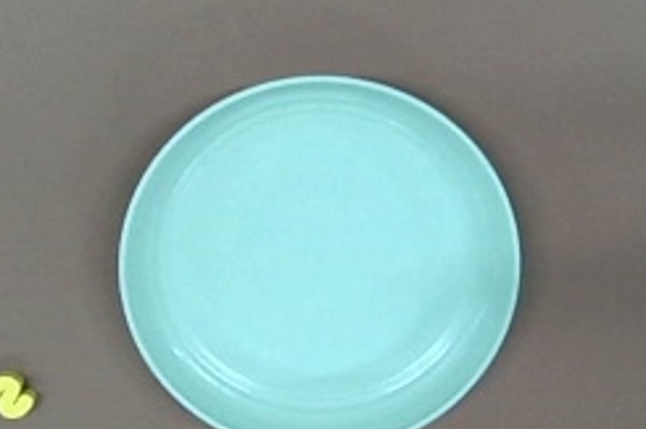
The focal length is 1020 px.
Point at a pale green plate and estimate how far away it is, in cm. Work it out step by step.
Position in the image: (317, 238)
Endpoints: (119, 265), (518, 265)
Size in the image = 518 - 119 = 399 px
Physical size ≈ 19.8 cm
Distance from the camera = focal length * physical size / size in the image = 1020 * 19.8 / 399 = 50.6 cm
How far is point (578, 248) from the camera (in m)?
0.54
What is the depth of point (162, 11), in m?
0.49
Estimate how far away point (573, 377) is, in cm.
55.9
